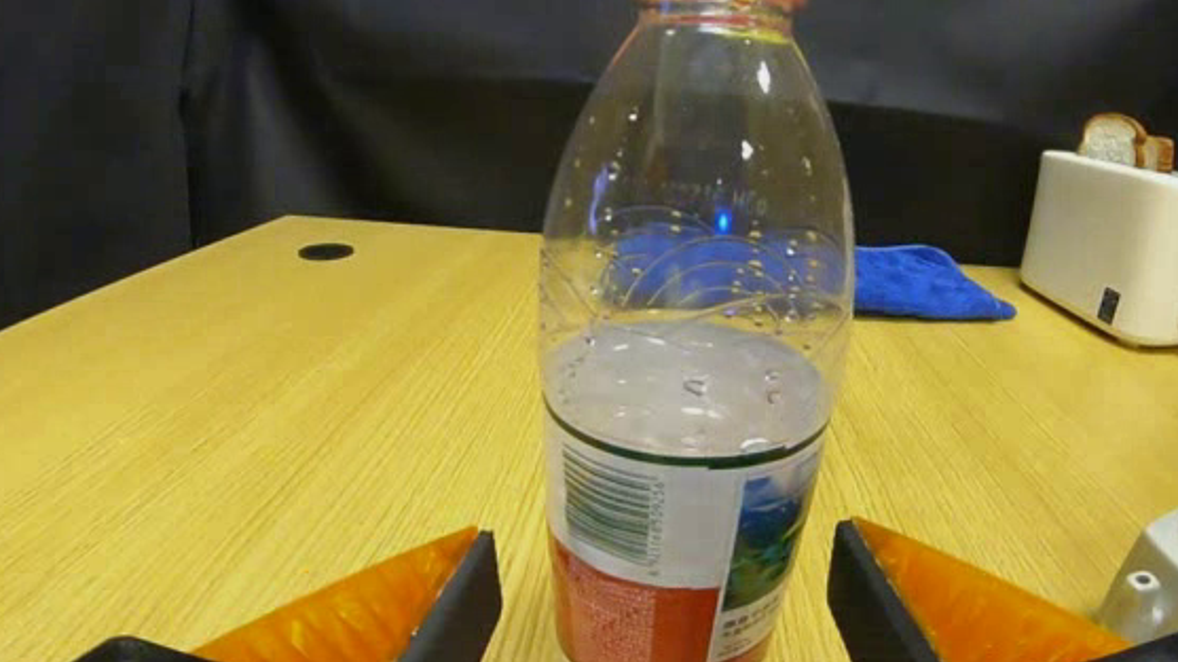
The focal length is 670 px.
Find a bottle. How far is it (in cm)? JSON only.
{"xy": [694, 237], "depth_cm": 10.1}
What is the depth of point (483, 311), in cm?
46.2
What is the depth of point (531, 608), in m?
0.190
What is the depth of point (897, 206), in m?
0.640
